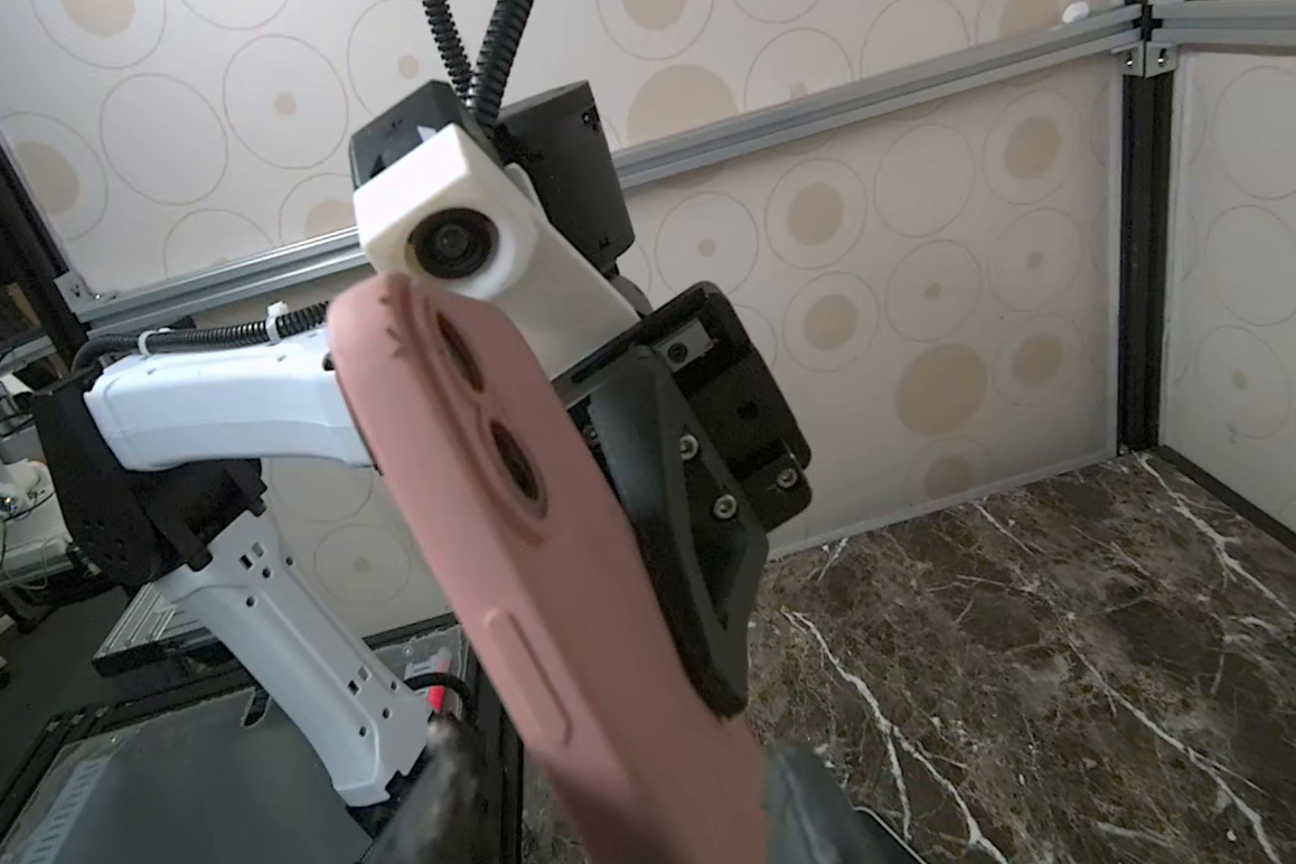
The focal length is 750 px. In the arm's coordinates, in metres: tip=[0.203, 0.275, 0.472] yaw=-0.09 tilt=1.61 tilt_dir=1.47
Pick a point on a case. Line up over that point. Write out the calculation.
Case: pixel (560, 622)
Where the gripper would land: (615, 787)
Offset right in the picture ≈ -0.004 m
Offset up in the picture ≈ 0.015 m
Picture right, in the arm's axes = (cos(yaw), sin(yaw)) = (cos(-0.09), sin(-0.09)) = (0.996, -0.090)
Picture up, in the arm's axes = (-sin(yaw), cos(yaw)) = (0.090, 0.996)
Move = offset right × picture right + offset up × picture up = -0.004 × (0.996, -0.090) + 0.015 × (0.090, 0.996) = (-0.003, 0.015) m
Goal = tip + move = (0.203, 0.275) + (-0.003, 0.015) = (0.200, 0.290) m
Distance to move = √((-0.003)² + 0.015²) = 0.015 m
Already lined up (within 0.02 m)? 0.015 < 0.02, so yes
